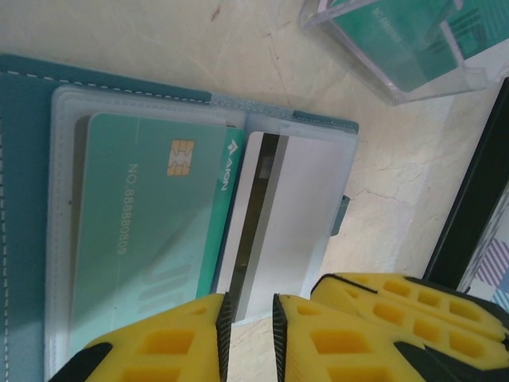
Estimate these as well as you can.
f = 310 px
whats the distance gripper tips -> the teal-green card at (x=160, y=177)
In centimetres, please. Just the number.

4.8

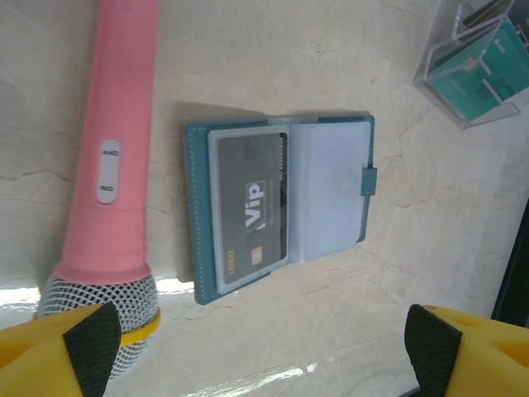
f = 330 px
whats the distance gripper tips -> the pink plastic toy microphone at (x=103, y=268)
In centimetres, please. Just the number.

7.4

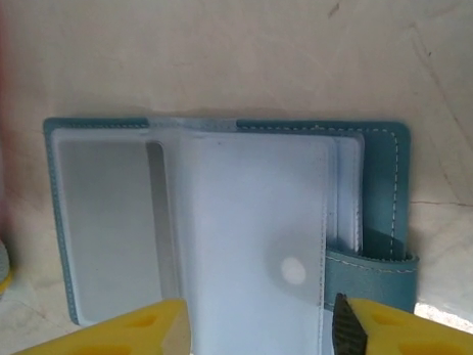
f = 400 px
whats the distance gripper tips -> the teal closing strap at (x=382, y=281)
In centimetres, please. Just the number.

4.5

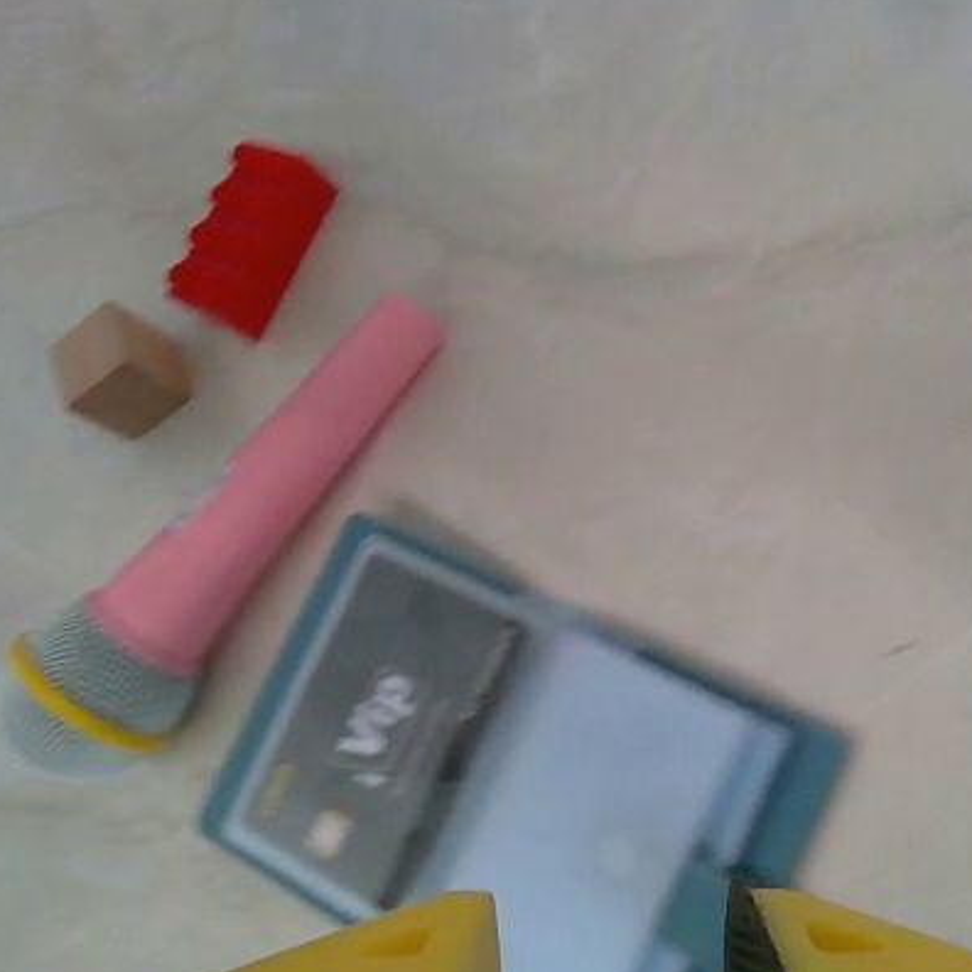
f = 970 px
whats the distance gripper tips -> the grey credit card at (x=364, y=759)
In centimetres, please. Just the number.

18.4

